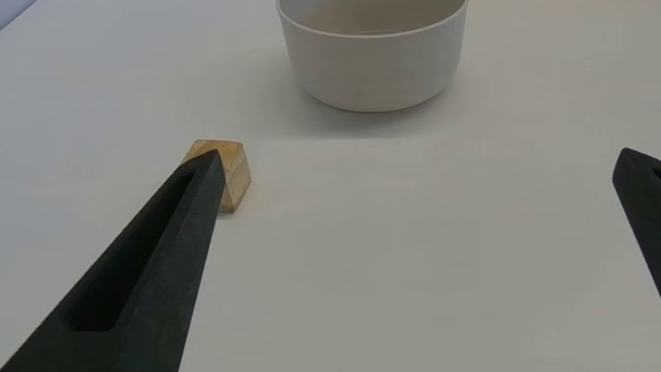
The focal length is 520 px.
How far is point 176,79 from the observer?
375 mm

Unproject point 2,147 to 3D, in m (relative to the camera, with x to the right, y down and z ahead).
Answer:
(-0.208, -0.025, 0.347)

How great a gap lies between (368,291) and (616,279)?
10.7cm

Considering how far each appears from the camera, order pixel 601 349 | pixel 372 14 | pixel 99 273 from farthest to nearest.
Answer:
pixel 372 14
pixel 601 349
pixel 99 273

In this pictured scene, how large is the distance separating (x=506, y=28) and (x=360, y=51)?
0.145m

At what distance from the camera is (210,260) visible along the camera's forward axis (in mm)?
255

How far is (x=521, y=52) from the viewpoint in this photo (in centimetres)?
33.8

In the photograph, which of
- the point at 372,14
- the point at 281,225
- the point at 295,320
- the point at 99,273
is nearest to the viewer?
the point at 99,273

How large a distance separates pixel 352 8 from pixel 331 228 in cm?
17.4

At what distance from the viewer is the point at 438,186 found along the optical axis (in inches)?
10.42

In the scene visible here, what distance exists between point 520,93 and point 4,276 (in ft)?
0.974

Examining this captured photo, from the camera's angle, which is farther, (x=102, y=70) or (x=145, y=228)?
(x=102, y=70)

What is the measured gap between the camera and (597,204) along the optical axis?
9.48 inches

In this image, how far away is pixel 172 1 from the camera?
47.3 cm

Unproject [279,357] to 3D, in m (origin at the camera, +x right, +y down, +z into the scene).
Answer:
(-0.020, 0.070, 0.215)

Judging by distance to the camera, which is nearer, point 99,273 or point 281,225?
point 99,273

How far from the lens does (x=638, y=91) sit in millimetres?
291

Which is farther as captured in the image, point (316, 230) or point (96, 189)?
point (96, 189)

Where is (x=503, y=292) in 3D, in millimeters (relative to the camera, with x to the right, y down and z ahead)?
(75, 46, 218)

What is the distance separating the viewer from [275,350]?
21.7 centimetres

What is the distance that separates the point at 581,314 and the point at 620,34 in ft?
0.742

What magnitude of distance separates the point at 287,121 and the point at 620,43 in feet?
0.741

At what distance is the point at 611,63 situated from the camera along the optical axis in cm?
31.4
